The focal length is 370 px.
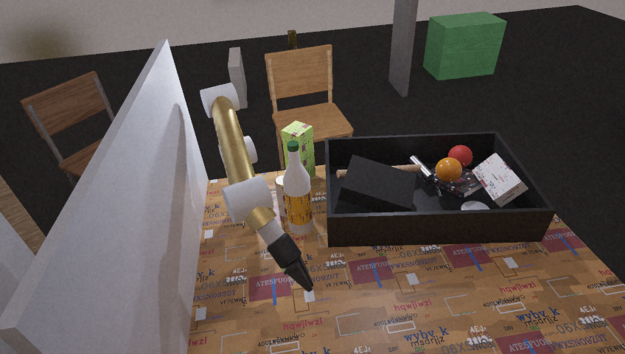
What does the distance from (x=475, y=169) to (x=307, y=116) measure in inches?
53.86

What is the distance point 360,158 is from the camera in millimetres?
1166

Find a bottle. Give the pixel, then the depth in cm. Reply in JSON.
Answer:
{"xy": [297, 192], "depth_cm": 99.6}

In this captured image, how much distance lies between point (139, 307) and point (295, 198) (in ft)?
1.607

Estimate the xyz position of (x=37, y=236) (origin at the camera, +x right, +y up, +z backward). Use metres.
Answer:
(-1.205, -0.260, -1.602)

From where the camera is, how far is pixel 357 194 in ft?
3.487

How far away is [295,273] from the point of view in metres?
0.816

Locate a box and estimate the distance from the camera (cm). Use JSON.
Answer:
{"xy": [499, 180], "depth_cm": 105.9}

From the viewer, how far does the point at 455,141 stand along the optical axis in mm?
1283

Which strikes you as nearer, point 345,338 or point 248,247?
point 345,338

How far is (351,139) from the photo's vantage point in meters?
1.283

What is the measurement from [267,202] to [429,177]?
612 mm

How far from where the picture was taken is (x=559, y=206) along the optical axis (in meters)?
2.240

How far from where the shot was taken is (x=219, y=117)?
1009 mm

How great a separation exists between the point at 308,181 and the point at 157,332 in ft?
1.665

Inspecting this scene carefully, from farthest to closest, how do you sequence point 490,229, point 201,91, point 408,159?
point 408,159 → point 201,91 → point 490,229

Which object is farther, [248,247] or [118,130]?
[248,247]

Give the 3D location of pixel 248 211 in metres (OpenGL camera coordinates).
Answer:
(-0.141, -0.076, -0.809)

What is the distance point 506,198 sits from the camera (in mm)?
1026
